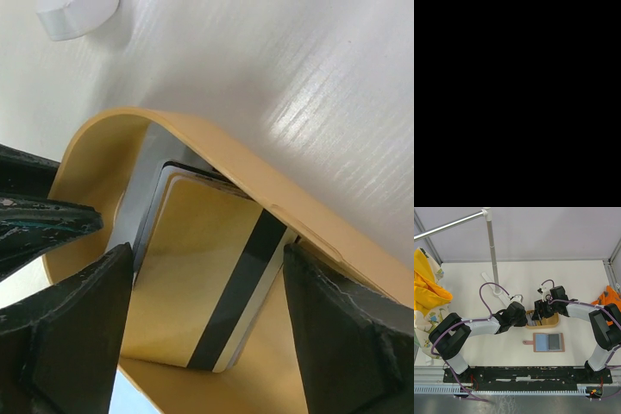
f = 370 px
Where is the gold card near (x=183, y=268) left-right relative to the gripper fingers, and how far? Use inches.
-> Left: 0.4 inches
